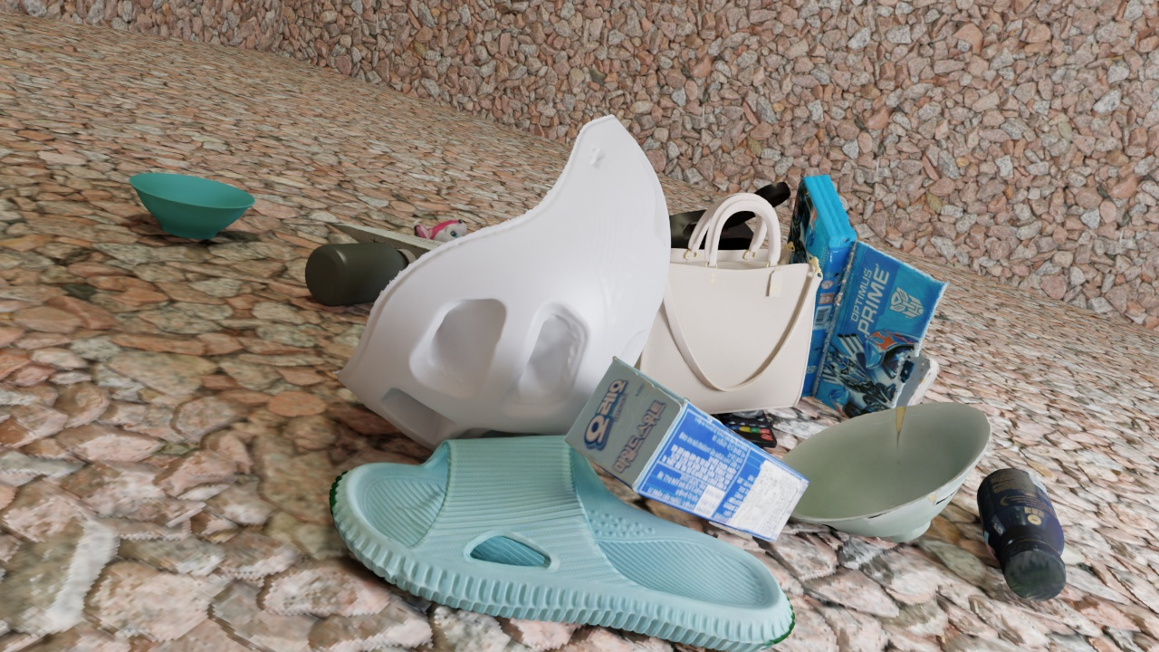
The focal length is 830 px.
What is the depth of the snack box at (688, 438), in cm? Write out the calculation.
Edge pixels: (587, 401), (785, 523)
Real span ≈ 14.4 cm
Apparent span = √((785 − 587)² + (523 − 401)²) = 233 px
Depth = focal length × real span / apparent span = 830 × 14.4 / 233 = 51.3 cm
